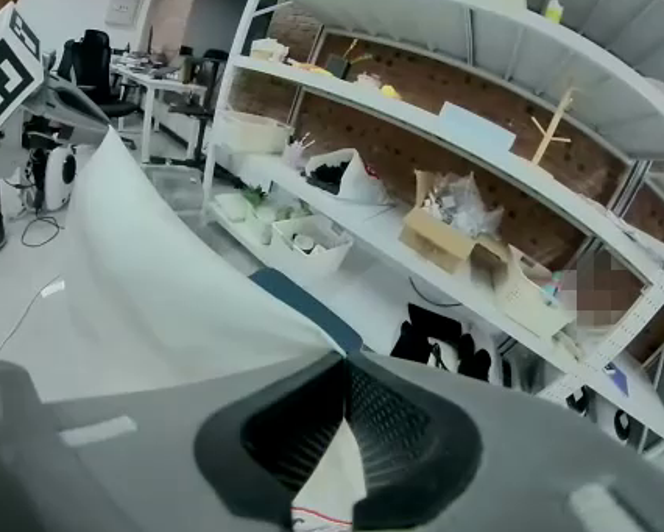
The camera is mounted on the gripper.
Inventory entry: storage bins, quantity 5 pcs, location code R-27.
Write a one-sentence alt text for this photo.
A black gripper pinches a piece of white fabric in a workspace with a white storage shelf and office furniture behind it.
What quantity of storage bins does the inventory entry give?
5 pcs
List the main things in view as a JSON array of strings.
["black gripper", "white fabric", "white shelving unit", "open cardboard box", "storage bins", "office chairs", "desk", "brick wall"]
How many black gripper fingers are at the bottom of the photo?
Two fingers
What is the depth value of the chair at (306,306)? Tell me briefly.
27.0 in or so.
How far back from the lens is the spot at (175,139)? Tell me briefly.
I'd estimate 91.9 in.
Need depth of the spot at (438,109) from the camera. Tell me briefly.
39.8 in or so.
